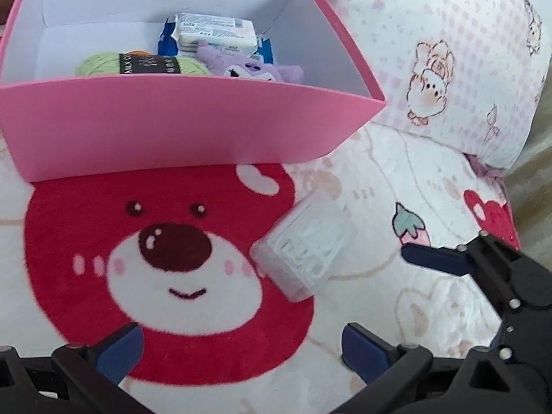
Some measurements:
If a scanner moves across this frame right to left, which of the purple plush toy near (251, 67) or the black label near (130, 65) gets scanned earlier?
the purple plush toy
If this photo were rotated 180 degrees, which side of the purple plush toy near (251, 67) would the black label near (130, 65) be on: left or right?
right
